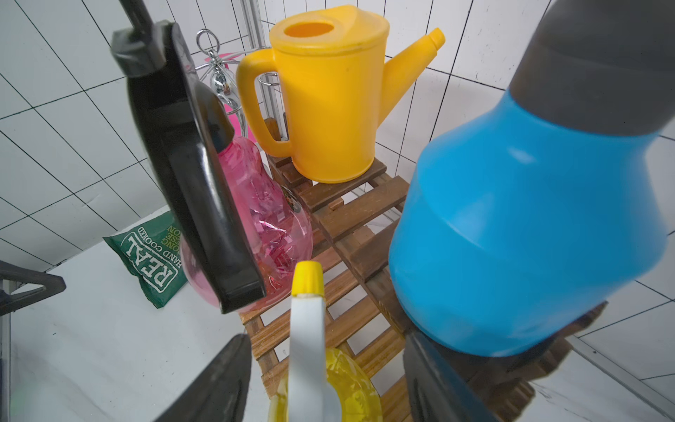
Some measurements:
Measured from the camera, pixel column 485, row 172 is three inches away.
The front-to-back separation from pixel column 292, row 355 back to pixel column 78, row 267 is seventeen inches.
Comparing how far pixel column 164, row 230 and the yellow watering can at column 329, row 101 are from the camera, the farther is pixel column 164, row 230.
